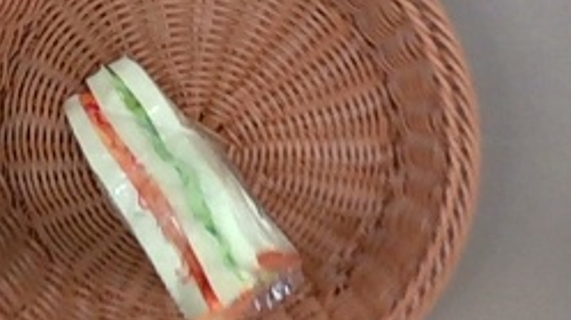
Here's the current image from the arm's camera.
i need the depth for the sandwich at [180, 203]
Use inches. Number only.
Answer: 16.5
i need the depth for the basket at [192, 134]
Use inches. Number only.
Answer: 17.4
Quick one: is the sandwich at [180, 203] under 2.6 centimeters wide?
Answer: no
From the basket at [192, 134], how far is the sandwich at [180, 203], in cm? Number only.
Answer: 4.2
